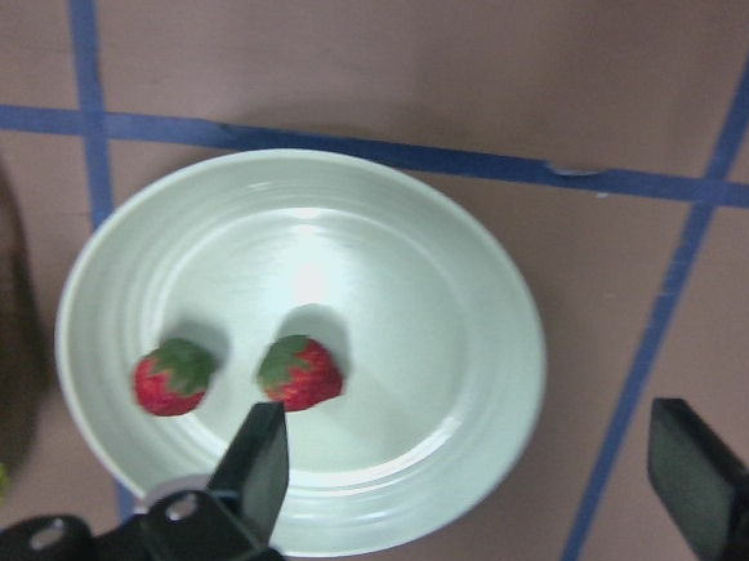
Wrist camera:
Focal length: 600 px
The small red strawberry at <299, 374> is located 10.3 centimetres from the end effector's fingertips.
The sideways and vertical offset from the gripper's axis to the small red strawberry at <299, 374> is 6.3 centimetres left and 2.2 centimetres down.
